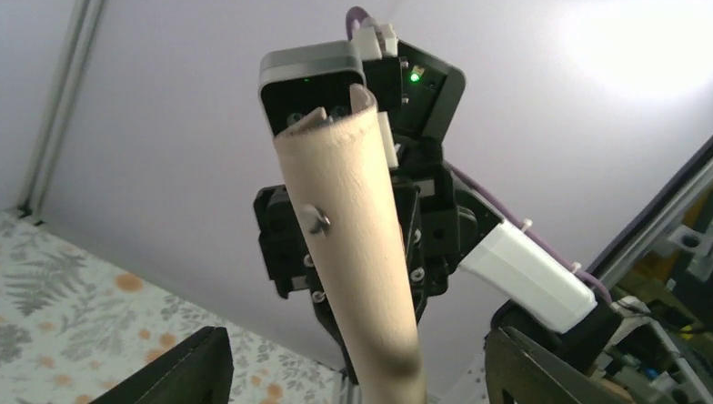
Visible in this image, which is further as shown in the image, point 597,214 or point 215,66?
point 597,214

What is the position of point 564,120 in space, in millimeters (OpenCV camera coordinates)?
(352, -138, 667)

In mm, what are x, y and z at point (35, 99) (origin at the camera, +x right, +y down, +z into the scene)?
(-534, -170, 644)

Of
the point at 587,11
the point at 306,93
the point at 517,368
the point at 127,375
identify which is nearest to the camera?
the point at 517,368

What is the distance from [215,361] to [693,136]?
0.848m

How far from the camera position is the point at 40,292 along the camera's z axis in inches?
23.58

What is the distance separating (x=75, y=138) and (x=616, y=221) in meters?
1.012

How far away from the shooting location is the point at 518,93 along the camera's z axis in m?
0.656

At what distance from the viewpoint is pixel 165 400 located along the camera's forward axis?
6.6 centimetres

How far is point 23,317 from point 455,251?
649 mm

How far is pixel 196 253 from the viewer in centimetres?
78.4

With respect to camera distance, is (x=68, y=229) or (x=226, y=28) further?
(x=68, y=229)

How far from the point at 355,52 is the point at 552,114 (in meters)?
0.613

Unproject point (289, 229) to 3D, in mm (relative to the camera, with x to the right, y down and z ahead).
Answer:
(-33, 14, 196)

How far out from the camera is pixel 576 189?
707 mm

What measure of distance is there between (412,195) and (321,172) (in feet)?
0.329

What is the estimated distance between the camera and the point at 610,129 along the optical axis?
667 mm

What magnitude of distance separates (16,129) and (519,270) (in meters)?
0.786

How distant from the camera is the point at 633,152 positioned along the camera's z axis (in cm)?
67.9

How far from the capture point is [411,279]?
0.600 feet

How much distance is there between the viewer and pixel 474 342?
32.92 inches

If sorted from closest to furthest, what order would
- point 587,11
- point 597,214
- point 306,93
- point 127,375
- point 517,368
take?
point 517,368
point 306,93
point 127,375
point 587,11
point 597,214

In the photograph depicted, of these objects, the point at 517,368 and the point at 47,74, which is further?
the point at 47,74
